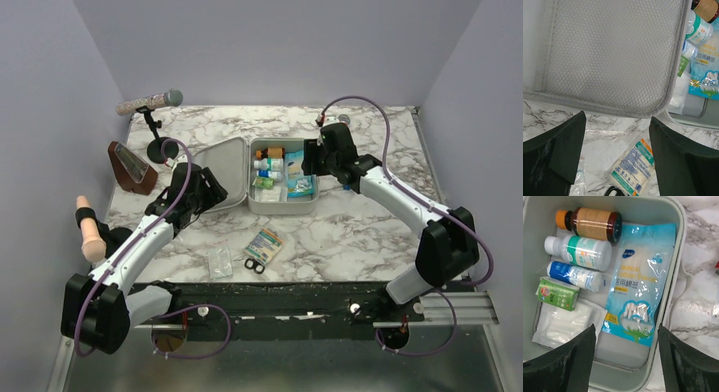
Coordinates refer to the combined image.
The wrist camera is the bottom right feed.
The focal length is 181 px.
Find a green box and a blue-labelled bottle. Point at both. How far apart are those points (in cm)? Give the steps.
Green box: at (557, 293), depth ≈ 27.4 cm
Blue-labelled bottle: at (575, 275), depth ≈ 27.5 cm
Difference across the image ≈ 4.0 cm
Depth difference = 27.5 − 27.4 = 0.1 cm
Distance = √(difference across the image² + depth difference²) = √(4.0² + 0.1²) = 4.0 cm
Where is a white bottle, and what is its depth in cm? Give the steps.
Pixel: (582, 251)
Edges: (544, 244), (610, 257)
Apparent span = √((610 − 544)² + (257 − 244)²) = 67 px
Physical span ≈ 10.5 cm
Depth = focal length × physical span / apparent span = 181 × 10.5 / 67 = 28.4 cm
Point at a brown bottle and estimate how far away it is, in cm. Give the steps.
Pixel: (594, 224)
Edges: (556, 214), (621, 229)
Apparent span = √((621 − 556)² + (229 − 214)²) = 67 px
Physical span ≈ 10.3 cm
Depth = focal length × physical span / apparent span = 181 × 10.3 / 67 = 27.8 cm
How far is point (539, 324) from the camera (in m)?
0.30
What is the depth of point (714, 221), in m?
0.28
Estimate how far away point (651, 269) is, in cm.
26.1
